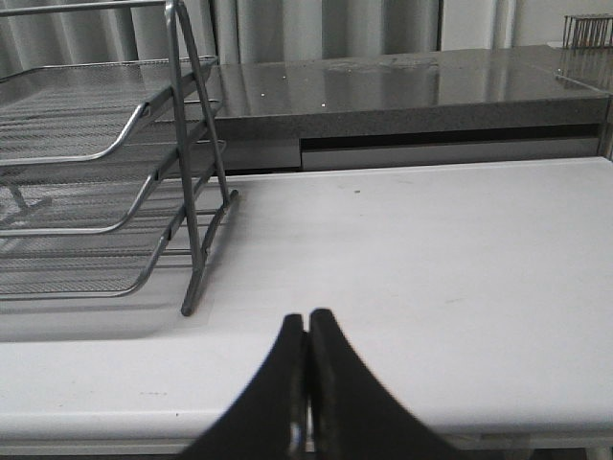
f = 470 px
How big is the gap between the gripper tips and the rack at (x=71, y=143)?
35.8 centimetres.
